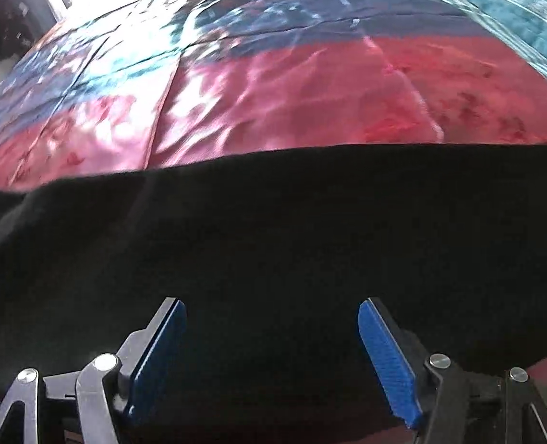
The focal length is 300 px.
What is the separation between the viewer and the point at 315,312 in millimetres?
126

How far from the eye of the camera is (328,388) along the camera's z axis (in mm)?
114

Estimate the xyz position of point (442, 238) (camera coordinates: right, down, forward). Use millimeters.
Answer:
(84, 8, 131)

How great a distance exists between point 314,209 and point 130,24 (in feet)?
1.912

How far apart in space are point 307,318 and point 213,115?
0.592 feet

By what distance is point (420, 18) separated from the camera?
1.017ft

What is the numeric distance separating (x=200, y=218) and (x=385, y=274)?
9.8 centimetres

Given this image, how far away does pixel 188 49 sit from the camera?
32.0 cm

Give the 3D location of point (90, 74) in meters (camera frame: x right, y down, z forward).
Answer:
(-0.275, -0.224, 0.345)

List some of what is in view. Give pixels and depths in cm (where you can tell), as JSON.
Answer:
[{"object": "teal blanket", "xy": [529, 0]}, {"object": "pants", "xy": [290, 241], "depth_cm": 14.2}]

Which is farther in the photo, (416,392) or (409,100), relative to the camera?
(409,100)

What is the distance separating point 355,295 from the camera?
127 millimetres

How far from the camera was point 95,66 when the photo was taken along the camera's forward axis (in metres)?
0.361

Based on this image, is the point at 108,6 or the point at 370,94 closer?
the point at 370,94

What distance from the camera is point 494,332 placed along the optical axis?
10.9 centimetres

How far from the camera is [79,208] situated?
17.4cm

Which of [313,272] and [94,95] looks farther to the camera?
[94,95]

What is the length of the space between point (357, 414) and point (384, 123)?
189 millimetres
